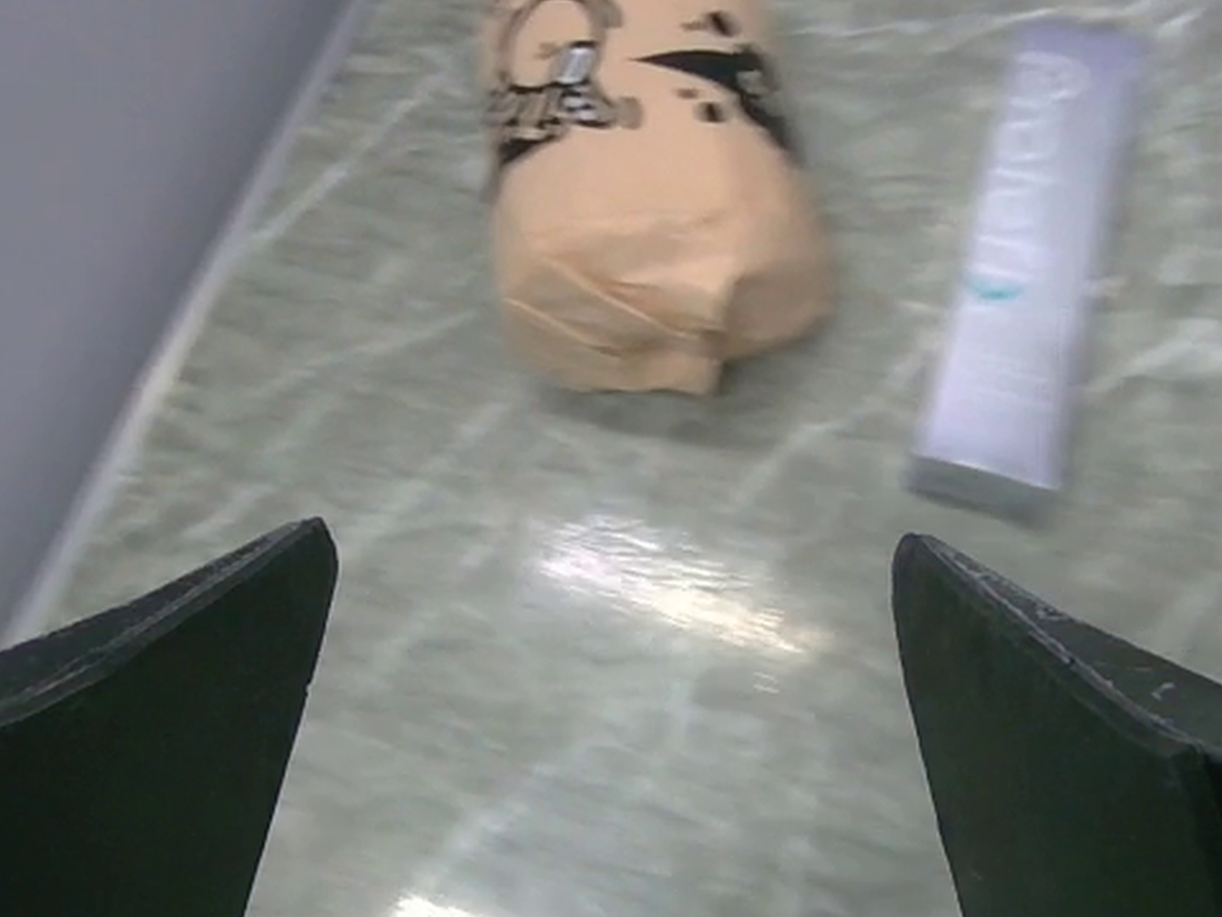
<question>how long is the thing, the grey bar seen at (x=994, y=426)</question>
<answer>17.5 centimeters</answer>
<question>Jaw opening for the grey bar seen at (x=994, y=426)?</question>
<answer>4.1 centimeters</answer>
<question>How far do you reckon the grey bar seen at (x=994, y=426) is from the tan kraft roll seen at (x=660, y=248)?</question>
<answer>12.3 centimeters</answer>
